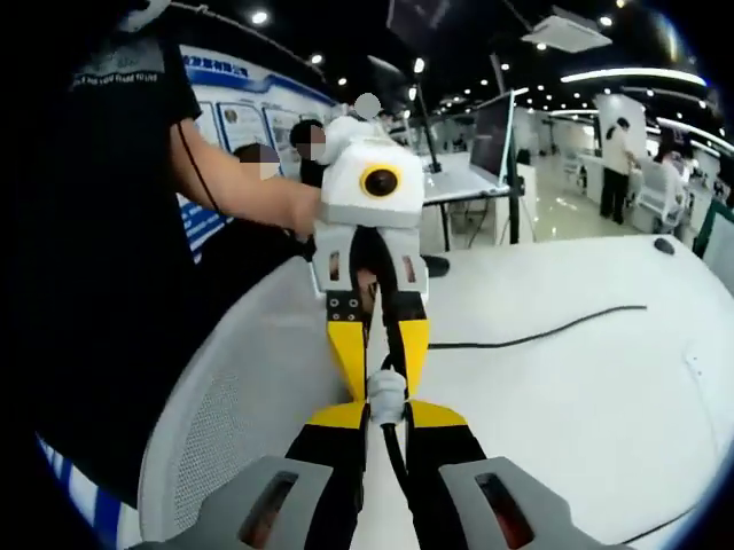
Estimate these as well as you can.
In terms of distance to the camera, which is greater: the point at (x=500, y=398) or the point at (x=570, y=170)?

The point at (x=570, y=170)

Depth reading at the point at (x=243, y=319)? No need to be exact.

268 millimeters

Quick check: how far is the point at (x=536, y=355) from the point at (x=388, y=173)? No need to be exact.

308 millimeters

Estimate, in the real 3D scene, the distance from the point at (x=243, y=319) to the point at (x=259, y=303). No need to be exact.

32 millimeters

